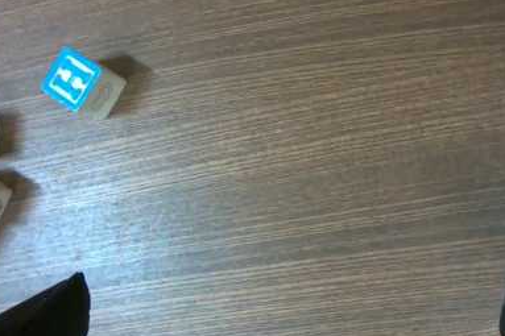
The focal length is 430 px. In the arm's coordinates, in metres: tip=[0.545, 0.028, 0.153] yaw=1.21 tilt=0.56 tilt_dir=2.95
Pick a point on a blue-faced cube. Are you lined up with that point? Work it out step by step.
Blue-faced cube: pixel (83, 86)
Going straight down, the gripper lands at: (324, 237)
Error right in the picture: about -0.140 m
Error up in the picture: about 0.086 m
Picture right, in the arm's axes = (cos(yaw), sin(yaw)) = (cos(1.21), sin(1.21)) = (0.353, 0.936)
Picture up, in the arm's axes = (-sin(yaw), cos(yaw)) = (-0.936, 0.353)
Move = error right * picture right + error up * picture up = -0.140 * (0.353, 0.936) + 0.086 * (-0.936, 0.353) = (-0.130, -0.101) m
New position = tip + move = (0.545, 0.028) + (-0.130, -0.101) = (0.415, -0.073) m
Distance to move = sqrt((-0.130)^2 + (-0.101)^2) = 0.165 m
Lined up (within 0.02 m)? 0.165 >= 0.02, so no
